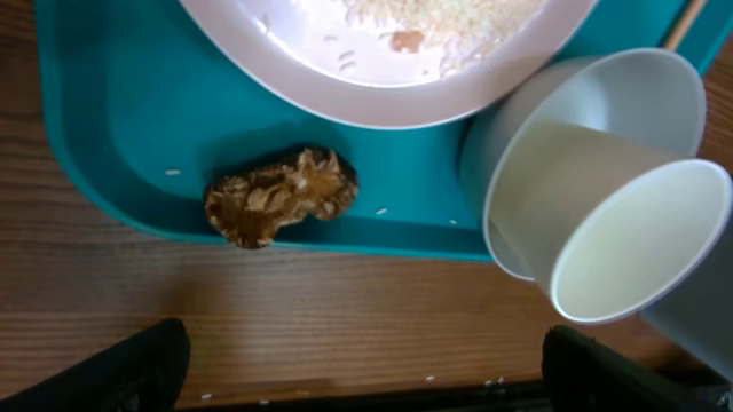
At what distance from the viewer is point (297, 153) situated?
6.30 inches

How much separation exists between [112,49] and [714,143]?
36.7 cm

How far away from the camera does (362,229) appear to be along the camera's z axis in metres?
0.197

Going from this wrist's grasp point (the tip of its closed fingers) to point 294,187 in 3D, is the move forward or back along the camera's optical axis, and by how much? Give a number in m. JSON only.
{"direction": "forward", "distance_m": 0.065}

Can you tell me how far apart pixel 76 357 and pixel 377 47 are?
0.720 ft

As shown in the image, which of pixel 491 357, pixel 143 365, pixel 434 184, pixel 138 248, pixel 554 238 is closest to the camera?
pixel 143 365

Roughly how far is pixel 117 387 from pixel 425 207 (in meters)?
0.167

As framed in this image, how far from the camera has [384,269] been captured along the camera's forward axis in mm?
228

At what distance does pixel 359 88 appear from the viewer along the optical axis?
0.162 metres

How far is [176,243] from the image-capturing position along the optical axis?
7.11 inches

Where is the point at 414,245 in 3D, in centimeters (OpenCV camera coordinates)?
(2.5, 2.1, 20.3)

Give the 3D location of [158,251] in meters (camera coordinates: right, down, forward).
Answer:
(-0.102, 0.021, 0.180)

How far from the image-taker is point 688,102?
16.4 cm

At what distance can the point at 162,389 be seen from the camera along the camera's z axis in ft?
0.275

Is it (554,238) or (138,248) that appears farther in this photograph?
(138,248)

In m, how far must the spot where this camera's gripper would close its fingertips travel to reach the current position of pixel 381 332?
0.169

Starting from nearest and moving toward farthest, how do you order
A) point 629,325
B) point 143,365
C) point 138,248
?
point 143,365, point 138,248, point 629,325

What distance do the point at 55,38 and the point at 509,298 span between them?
288 millimetres

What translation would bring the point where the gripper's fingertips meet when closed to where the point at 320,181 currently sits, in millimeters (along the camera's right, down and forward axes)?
(-20, -45, 69)

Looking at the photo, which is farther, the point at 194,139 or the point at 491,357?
the point at 491,357

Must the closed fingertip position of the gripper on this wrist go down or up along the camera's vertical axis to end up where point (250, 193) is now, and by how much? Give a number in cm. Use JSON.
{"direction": "up", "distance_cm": 3.9}

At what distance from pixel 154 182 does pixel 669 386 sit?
0.180m

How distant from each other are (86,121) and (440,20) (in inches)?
5.74

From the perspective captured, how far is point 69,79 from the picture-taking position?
0.125 m

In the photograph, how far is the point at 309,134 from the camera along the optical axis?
0.563 ft

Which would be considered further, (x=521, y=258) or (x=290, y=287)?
(x=290, y=287)

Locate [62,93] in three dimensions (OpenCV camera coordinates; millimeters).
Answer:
(-102, -38, 123)
